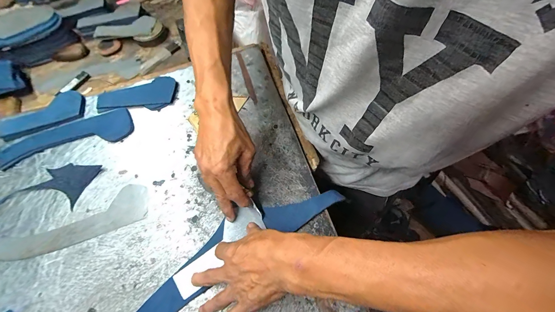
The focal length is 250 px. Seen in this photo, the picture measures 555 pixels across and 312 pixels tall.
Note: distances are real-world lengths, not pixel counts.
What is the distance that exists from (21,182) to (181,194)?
283 millimetres

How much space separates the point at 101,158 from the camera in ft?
1.42

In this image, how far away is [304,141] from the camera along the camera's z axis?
17.18 inches

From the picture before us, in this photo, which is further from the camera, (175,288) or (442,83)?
(175,288)

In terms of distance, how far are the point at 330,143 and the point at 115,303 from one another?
14.48 inches

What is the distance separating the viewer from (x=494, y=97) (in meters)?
0.17

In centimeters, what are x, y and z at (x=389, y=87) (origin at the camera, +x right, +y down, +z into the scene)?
(10.4, -6.4, 22.9)

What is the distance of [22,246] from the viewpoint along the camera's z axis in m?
0.37

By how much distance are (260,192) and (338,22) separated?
0.874 ft

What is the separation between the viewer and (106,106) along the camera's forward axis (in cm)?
48.0

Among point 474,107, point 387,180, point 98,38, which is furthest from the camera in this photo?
point 98,38

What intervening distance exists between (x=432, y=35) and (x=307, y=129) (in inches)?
9.15

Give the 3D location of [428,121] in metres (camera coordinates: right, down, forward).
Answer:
(0.133, -0.030, 0.216)

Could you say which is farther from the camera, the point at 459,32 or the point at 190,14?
the point at 190,14

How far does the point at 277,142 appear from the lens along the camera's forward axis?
0.43m

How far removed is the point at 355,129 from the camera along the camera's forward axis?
293 millimetres

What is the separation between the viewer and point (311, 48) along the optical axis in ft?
0.85

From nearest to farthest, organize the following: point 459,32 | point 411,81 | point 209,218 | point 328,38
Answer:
point 459,32, point 411,81, point 328,38, point 209,218

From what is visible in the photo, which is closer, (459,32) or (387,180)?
(459,32)

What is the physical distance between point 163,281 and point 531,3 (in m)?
0.44

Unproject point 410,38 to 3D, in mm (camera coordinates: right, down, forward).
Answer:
(98, -87, 181)

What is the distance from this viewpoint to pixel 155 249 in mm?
362

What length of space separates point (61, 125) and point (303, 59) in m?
0.48
